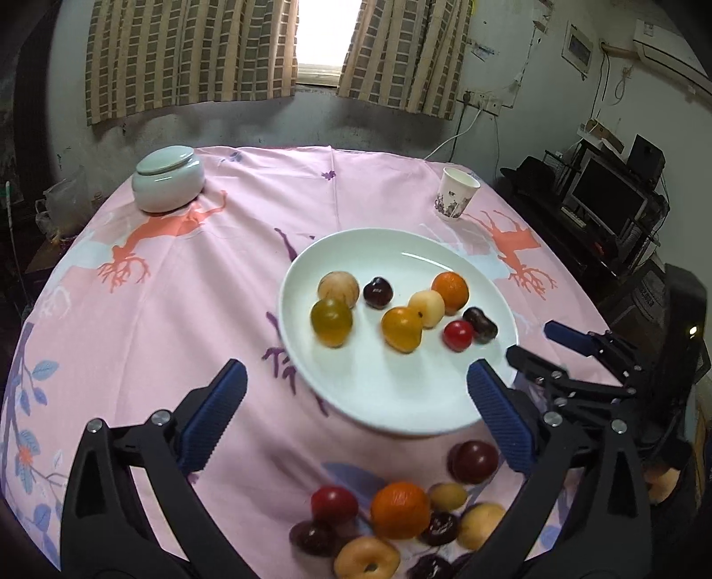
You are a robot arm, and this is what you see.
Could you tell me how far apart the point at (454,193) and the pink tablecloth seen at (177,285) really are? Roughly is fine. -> 438 mm
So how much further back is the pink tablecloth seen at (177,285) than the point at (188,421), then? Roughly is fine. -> 203 mm
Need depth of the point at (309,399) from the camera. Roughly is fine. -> 210 mm
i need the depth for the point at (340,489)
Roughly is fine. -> 151 mm
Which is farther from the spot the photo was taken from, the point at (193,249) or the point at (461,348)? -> the point at (193,249)
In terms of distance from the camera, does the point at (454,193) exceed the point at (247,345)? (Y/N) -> Y
